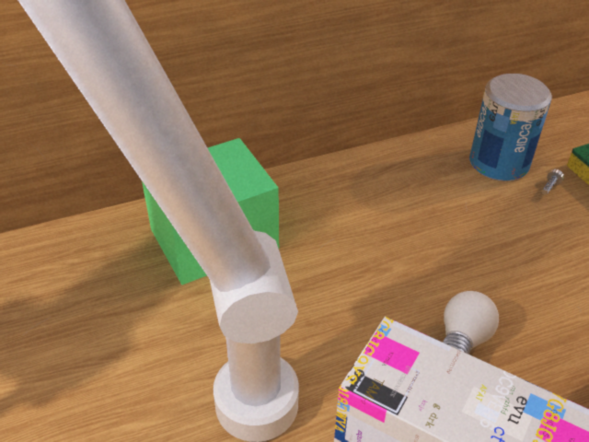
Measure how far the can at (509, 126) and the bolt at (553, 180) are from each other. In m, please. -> 0.097m
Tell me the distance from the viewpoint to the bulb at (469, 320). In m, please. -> 0.642m
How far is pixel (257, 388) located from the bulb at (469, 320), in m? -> 0.210m
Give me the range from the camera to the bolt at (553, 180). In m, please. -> 0.833m
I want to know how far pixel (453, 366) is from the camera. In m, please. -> 0.409m
